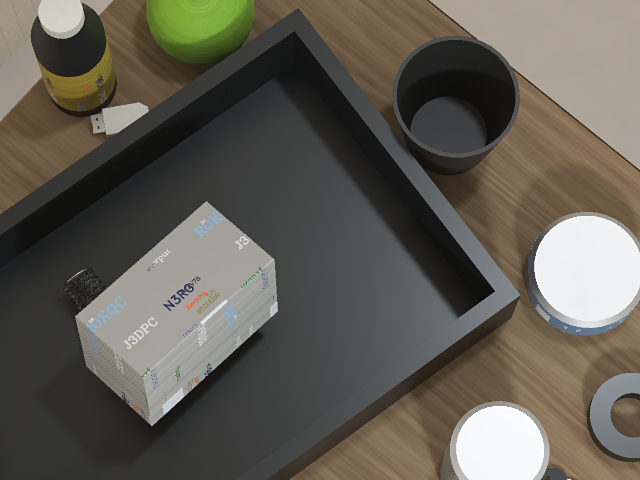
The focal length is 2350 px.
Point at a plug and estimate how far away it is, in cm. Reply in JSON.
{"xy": [117, 118], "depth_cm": 172.0}
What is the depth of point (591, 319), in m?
1.658
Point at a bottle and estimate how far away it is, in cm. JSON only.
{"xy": [73, 57], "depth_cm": 161.2}
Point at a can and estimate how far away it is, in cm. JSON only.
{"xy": [584, 273], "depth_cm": 166.7}
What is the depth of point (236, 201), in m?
1.711
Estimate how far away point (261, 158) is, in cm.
171.9
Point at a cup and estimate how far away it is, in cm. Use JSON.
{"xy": [454, 102], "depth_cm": 172.9}
